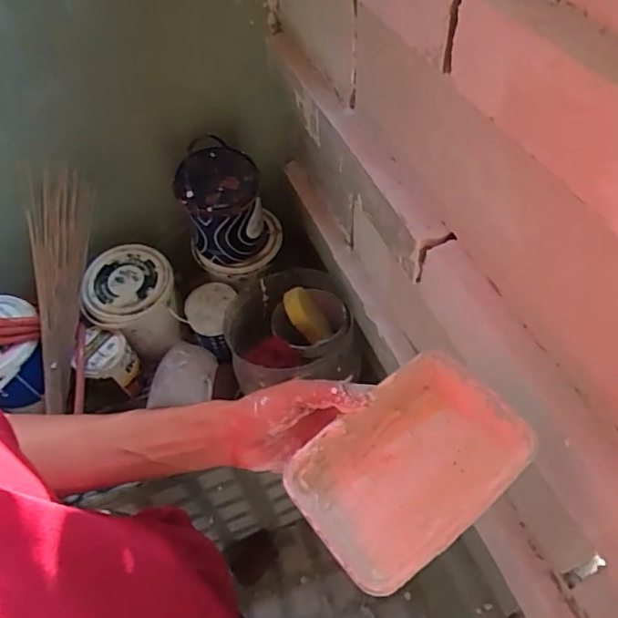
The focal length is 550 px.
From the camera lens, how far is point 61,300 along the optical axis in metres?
0.991

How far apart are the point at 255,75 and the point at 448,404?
743 millimetres

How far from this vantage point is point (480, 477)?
417 millimetres

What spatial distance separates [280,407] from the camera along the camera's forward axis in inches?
16.86

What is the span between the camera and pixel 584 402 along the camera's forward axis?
492 mm

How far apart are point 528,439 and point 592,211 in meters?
0.171

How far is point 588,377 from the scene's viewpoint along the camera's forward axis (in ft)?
1.594

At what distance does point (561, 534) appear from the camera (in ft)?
2.197

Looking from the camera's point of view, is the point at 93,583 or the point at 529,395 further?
the point at 529,395

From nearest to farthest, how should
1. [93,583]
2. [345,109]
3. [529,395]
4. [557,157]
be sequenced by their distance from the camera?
[93,583] < [557,157] < [529,395] < [345,109]

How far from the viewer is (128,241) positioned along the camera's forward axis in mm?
1106

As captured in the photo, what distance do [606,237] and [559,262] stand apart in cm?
6.9

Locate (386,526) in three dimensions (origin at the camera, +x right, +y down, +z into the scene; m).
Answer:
(0.058, 0.162, 0.411)

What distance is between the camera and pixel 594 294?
1.459 feet

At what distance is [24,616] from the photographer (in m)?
0.263

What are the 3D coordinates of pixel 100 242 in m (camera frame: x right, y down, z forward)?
(-0.413, -0.133, 1.094)

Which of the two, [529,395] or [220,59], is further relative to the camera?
[220,59]

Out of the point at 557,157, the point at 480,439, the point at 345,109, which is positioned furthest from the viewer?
the point at 345,109

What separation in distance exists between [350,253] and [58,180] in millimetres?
531

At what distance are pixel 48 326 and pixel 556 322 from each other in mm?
842

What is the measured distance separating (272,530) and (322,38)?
117.8 centimetres

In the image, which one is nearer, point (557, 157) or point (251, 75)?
point (557, 157)

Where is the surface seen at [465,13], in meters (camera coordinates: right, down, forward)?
(0.117, -0.221, 0.413)
